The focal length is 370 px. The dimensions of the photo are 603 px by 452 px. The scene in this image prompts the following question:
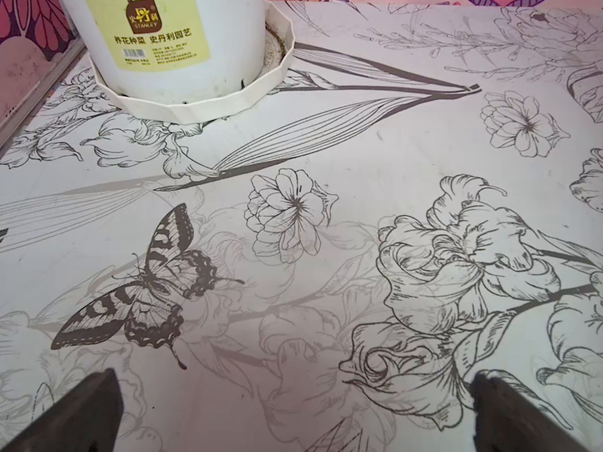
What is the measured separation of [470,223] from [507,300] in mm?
44

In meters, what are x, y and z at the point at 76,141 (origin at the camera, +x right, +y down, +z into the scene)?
(-0.158, -0.057, 0.255)

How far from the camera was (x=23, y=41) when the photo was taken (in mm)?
342

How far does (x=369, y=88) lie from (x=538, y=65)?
5.68 inches

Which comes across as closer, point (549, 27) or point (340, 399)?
point (340, 399)

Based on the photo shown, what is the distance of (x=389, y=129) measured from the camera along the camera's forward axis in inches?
10.14

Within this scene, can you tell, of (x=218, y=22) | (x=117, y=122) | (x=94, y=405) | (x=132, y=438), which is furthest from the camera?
(x=117, y=122)

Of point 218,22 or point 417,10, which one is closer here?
point 218,22

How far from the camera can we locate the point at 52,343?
0.181 m

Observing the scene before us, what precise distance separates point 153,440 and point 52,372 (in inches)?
2.28

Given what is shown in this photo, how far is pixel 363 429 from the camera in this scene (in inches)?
6.32

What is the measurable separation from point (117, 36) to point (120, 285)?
136 mm

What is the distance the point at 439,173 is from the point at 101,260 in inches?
8.05

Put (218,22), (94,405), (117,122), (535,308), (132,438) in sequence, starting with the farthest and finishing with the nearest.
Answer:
(117,122)
(218,22)
(535,308)
(132,438)
(94,405)

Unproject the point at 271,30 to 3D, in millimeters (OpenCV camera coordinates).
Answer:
(-27, -164, 316)

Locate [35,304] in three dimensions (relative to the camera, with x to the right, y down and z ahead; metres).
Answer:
(-0.135, 0.036, 0.191)

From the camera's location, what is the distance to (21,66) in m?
0.344

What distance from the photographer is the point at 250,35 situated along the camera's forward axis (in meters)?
0.247

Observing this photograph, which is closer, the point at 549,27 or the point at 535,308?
the point at 535,308

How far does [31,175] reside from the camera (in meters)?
0.238

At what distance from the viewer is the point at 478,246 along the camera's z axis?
0.676 ft

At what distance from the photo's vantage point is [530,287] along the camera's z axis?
0.193 metres

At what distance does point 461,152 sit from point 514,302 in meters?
0.099
